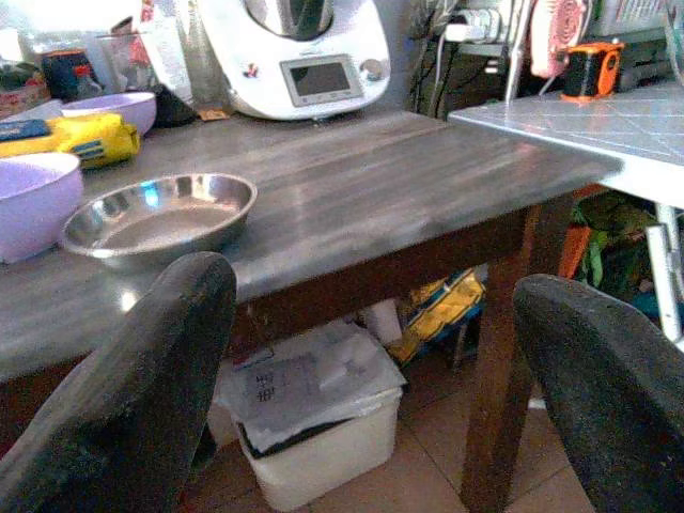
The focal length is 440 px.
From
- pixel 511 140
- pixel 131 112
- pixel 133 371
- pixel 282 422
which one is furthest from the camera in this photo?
pixel 282 422

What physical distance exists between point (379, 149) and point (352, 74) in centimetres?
22.1

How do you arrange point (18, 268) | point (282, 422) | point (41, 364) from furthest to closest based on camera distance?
1. point (282, 422)
2. point (18, 268)
3. point (41, 364)

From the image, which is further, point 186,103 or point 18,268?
point 186,103

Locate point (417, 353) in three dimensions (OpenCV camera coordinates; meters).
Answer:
(0.169, 0.230, 1.012)

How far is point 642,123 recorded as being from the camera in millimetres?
565

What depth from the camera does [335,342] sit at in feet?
2.904

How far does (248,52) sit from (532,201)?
489mm

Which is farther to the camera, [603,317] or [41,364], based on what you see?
[41,364]

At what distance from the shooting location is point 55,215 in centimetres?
33.9

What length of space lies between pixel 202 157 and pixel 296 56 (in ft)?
0.793

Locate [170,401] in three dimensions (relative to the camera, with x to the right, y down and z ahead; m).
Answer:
(-0.027, 0.023, 0.067)

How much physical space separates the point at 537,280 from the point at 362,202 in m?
0.314

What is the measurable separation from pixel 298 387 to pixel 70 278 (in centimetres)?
54.7

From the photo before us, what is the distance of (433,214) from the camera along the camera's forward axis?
0.372 metres

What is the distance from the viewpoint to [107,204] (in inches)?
14.61

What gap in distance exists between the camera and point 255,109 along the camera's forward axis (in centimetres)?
65.7

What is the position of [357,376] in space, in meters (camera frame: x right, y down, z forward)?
(0.023, 0.230, 0.813)

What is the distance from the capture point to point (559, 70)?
0.725 metres

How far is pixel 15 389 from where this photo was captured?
26.2cm

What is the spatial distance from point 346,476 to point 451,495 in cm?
21.3

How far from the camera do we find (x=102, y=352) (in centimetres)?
6.5
